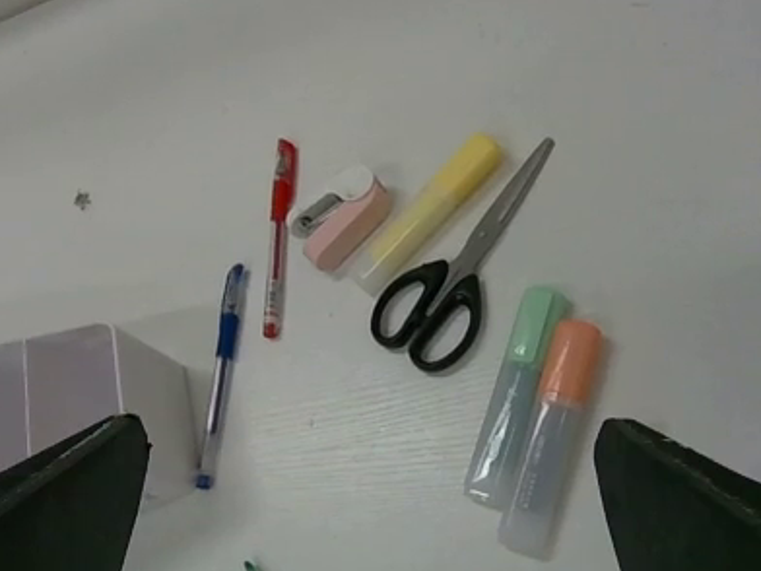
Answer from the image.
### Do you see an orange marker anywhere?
yes

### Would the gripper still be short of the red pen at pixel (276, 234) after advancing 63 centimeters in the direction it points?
no

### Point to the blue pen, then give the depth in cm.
(220, 369), 48.7 centimeters

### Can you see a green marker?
yes

